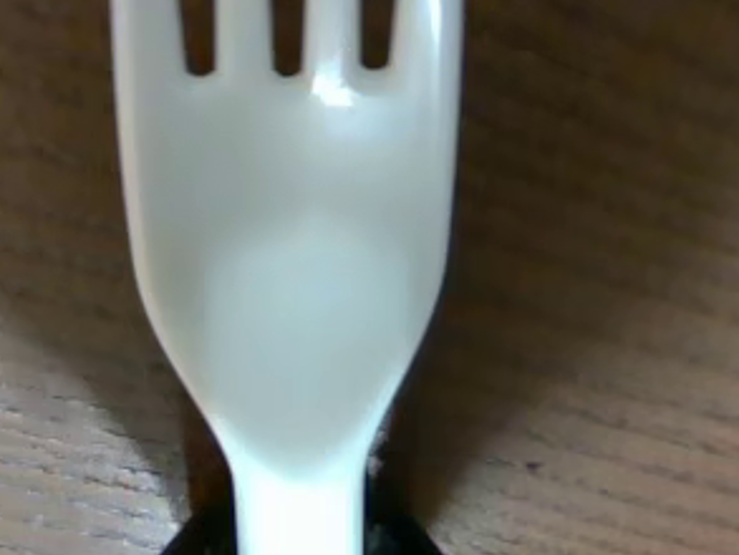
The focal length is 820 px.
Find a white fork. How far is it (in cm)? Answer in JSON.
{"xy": [288, 170], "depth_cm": 6.0}
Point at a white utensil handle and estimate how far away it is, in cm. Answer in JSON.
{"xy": [298, 515], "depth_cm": 7.6}
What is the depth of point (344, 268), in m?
0.064
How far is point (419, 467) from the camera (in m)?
0.087
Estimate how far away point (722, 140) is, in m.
0.066
